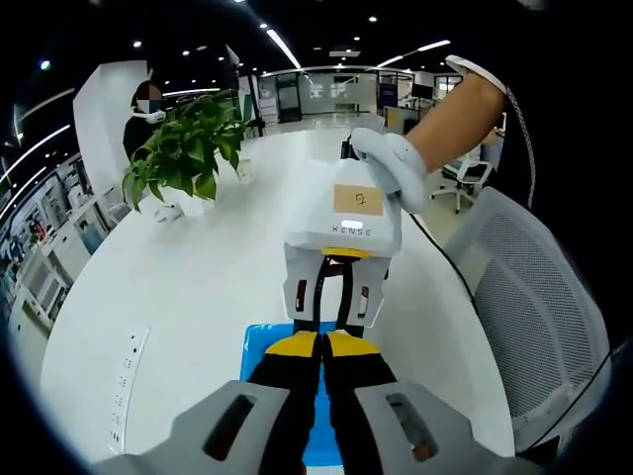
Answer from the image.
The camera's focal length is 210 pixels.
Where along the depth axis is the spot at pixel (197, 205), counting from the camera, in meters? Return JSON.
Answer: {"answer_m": 0.547}
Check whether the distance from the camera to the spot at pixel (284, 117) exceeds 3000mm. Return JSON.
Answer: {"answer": true}
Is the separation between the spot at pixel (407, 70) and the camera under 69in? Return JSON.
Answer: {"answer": false}
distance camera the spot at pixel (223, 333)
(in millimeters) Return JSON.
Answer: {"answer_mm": 270}
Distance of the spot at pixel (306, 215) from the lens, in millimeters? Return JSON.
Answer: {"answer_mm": 104}
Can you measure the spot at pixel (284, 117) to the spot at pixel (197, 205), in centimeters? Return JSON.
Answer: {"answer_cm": 627.1}
